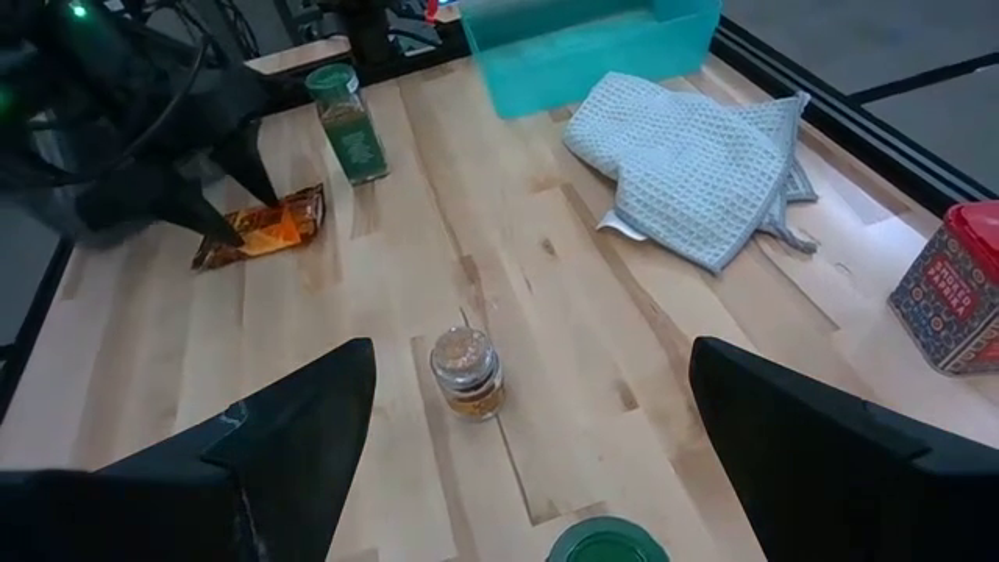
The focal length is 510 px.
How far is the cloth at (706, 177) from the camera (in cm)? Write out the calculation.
Actual size ≈ 18.0 cm
Edge pixels: (592, 165), (812, 189)
Size in pixels = √((812 − 592)² + (189 − 165)²) = 221 px
Distance = focal length × actual size / size in pixels = 510 × 18.0 / 221 = 41.5 cm
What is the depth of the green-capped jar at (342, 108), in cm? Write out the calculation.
Actual size ≈ 11.2 cm
Edge pixels: (325, 66), (371, 180)
Size in pixels = √((371 − 325)² + (180 − 66)²) = 123 px
Distance = focal length × actual size / size in pixels = 510 × 11.2 / 123 = 46.4 cm
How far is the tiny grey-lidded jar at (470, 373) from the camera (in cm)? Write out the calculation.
Actual size ≈ 3.9 cm
Edge pixels: (440, 388), (499, 359)
Size in pixels = √((499 − 440)² + (388 − 359)²) = 66 px
Distance = focal length × actual size / size in pixels = 510 × 3.9 / 66 = 30.1 cm
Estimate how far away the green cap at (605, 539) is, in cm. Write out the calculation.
Actual size ≈ 3.3 cm
Edge pixels: (558, 539), (653, 539)
Size in pixels = 653 − 558 = 95 px
Distance = focal length × actual size / size in pixels = 510 × 3.3 / 95 = 17.7 cm
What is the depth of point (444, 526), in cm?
29.2
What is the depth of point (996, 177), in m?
1.525
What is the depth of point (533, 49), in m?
0.646
